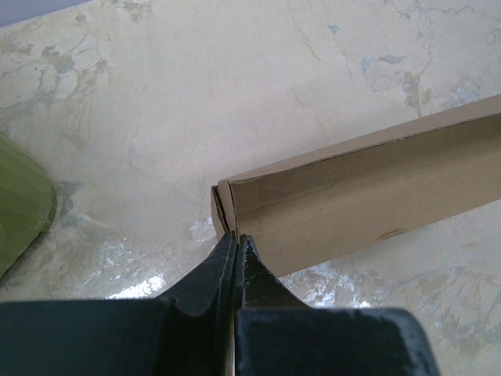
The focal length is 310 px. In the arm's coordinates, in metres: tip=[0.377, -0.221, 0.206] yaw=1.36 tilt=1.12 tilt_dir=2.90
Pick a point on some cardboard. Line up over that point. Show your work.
Cardboard: at (314, 207)
Spot straight below the gripper: (234, 261)
Offset right in the image ≈ 0.045 m
Offset up in the image ≈ 0.023 m
Image right, in the arm's axes = (cos(yaw), sin(yaw)) = (cos(1.36), sin(1.36)) = (0.209, 0.978)
Image up, in the arm's axes = (-sin(yaw), cos(yaw)) = (-0.978, 0.209)
Move = offset right × image right + offset up × image up = 0.045 × (0.209, 0.978) + 0.023 × (-0.978, 0.209) = (-0.013, 0.049) m
Goal = tip + move = (0.377, -0.221) + (-0.013, 0.049) = (0.364, -0.172) m
Distance to move = √((-0.013)² + 0.049²) = 0.051 m
Lined up to begin with (within 0.02 m)? 0.051 ≥ 0.02, so no
